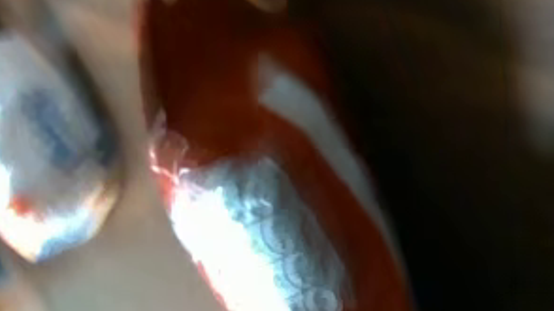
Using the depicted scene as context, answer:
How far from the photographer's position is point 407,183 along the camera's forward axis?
0.09 m

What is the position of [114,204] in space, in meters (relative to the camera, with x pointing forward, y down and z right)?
(0.212, 0.016, -0.053)

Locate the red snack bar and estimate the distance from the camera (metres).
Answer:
[279, 249], 0.076 metres

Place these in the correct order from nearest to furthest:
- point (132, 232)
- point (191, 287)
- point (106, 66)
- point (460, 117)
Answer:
point (460, 117), point (106, 66), point (191, 287), point (132, 232)

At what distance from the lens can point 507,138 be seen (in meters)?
0.07

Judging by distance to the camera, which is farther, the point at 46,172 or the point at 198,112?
the point at 46,172

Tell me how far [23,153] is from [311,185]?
0.12 metres

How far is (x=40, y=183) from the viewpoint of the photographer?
0.18 meters

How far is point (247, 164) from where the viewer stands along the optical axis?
0.08 m

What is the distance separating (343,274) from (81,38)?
0.373ft

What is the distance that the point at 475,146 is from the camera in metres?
0.07

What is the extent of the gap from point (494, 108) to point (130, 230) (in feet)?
0.54

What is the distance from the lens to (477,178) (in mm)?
76

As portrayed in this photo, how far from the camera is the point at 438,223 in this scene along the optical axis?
8.6cm

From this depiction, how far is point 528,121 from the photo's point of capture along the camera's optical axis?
66 millimetres

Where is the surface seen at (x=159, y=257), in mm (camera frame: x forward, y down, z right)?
(201, 33, -36)

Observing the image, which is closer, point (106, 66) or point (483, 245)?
point (483, 245)

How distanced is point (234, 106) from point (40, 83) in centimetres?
11.5
